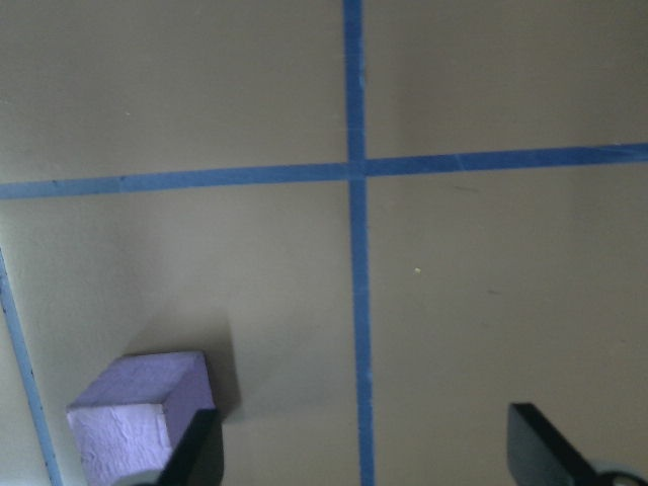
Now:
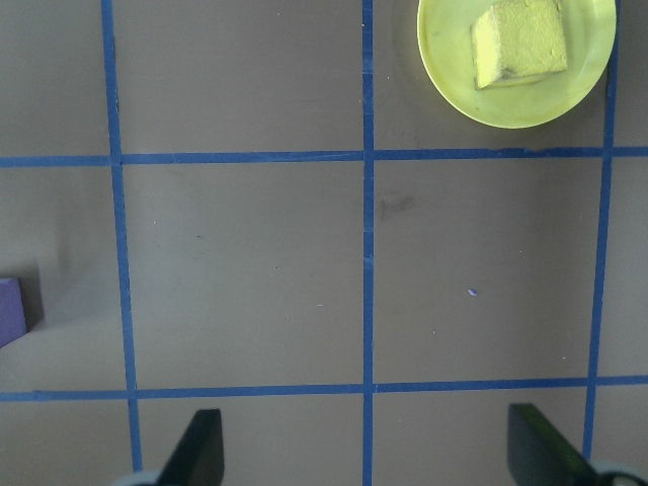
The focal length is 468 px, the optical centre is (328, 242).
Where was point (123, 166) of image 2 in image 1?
[368, 179]
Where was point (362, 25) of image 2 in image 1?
out of view
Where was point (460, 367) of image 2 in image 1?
out of view
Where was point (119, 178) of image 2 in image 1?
[362, 199]
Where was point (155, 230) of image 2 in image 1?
[417, 282]
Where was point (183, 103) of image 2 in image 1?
[483, 62]
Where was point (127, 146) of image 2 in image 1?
[376, 145]
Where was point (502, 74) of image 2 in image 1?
out of view
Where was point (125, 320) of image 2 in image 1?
[361, 413]
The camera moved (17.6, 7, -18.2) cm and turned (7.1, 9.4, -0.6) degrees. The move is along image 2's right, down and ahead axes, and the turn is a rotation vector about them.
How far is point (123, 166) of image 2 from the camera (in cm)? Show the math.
Match in image 1: (368, 179)
Lens distortion: small
With the camera's turn undone = (368, 179) rotated by (-7.1, -9.4, 0.6) degrees = (291, 238)
Shift in x = 291 − 123 = 168 px
Pixels from centre = 291 − 328 = -37 px
Depth = (focal length × move right − pixels from centre × move ahead) ÷ shift = (468 × 17.6 − (-37) × (-18.2)) ÷ 168 = (8236.8 − 673.4) ÷ 168 = 7563.4 ÷ 168 = 45.0 cm
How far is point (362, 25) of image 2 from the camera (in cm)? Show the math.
Match in image 1: out of view, so can't triangulate
Estimated depth ≈ 43.6 cm
